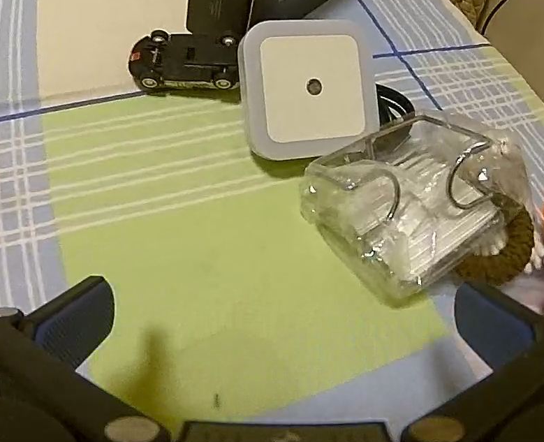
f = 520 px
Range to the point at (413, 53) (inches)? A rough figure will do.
About 13 inches
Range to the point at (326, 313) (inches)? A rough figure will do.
About 9 inches
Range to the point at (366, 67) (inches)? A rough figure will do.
About 10 inches
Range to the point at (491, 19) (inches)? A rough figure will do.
About 35 inches
